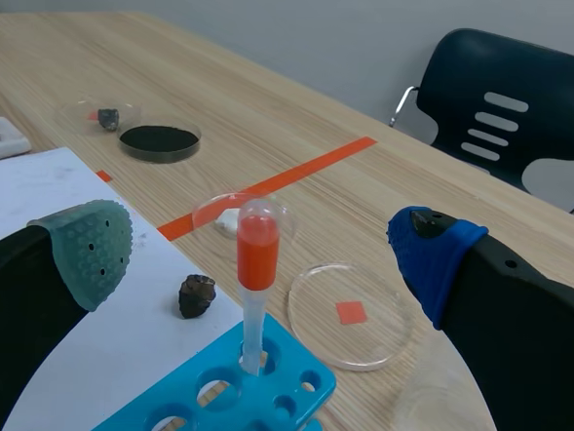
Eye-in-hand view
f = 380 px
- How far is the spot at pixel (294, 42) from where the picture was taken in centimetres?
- 111.7 cm or so.
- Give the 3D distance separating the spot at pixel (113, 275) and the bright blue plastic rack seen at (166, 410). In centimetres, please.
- Around 6.6 cm.
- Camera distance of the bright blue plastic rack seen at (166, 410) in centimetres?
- Somewhere near 14.5 cm.
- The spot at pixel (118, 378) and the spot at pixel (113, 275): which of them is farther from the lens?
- I think the spot at pixel (118, 378).
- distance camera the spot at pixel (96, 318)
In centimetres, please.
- 24.9 cm, roughly.
